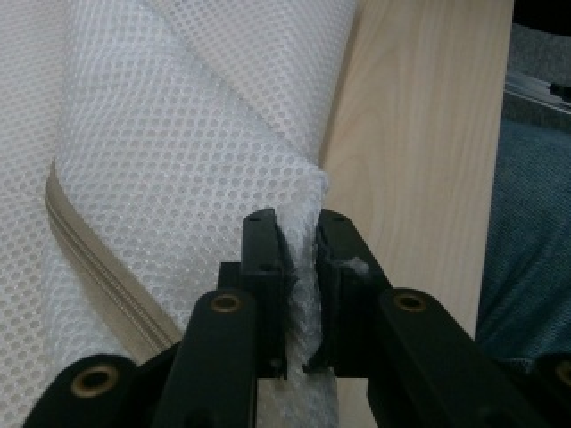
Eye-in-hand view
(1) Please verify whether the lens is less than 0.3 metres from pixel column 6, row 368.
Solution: Yep
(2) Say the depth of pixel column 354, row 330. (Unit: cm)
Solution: 8 centimetres, roughly.
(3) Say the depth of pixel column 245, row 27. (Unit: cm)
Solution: Its depth is about 19 centimetres.
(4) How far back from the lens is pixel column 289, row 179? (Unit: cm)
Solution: I'd say 12 centimetres.
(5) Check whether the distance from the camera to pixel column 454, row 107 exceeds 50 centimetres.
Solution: Nope
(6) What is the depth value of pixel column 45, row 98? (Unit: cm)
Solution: Looks like 17 centimetres.
